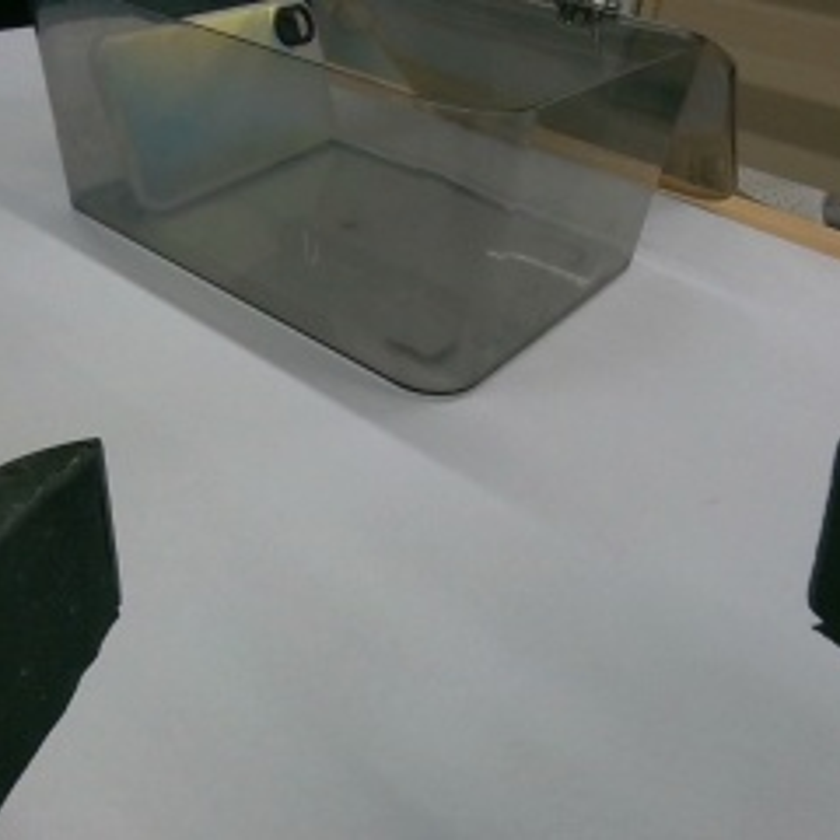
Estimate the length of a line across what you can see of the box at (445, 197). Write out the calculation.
Physical size ≈ 25.3 cm
Edge pixels: (71, 197), (649, 197)
Size in the image = 649 − 71 = 578 px
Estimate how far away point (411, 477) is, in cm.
23.5
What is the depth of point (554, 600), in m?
0.203
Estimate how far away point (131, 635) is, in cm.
18.3
